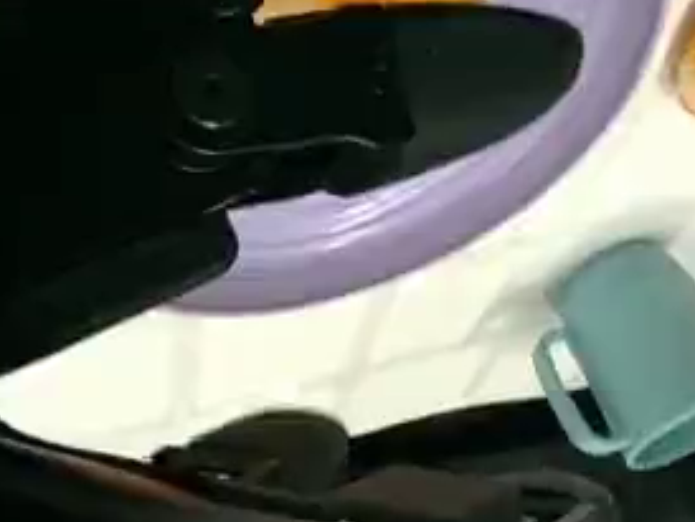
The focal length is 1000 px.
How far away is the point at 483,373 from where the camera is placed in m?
0.56

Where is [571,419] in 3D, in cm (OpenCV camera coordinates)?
(10.7, 7.5, 46.2)

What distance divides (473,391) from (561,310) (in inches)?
3.54

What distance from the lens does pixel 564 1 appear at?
30.7 centimetres

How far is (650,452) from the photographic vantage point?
18.96 inches

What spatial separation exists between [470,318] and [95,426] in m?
0.18

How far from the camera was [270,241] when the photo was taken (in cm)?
35.0

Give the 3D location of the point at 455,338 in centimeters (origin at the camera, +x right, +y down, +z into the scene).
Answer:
(5.5, 4.0, 50.2)

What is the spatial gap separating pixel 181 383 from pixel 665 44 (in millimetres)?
237

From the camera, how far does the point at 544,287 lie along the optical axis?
1.620 feet

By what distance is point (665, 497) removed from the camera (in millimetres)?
998

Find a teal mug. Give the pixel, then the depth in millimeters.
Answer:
(655, 353), 456 millimeters

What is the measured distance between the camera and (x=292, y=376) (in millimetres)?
464

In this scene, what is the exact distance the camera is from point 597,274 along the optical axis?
19.06 inches
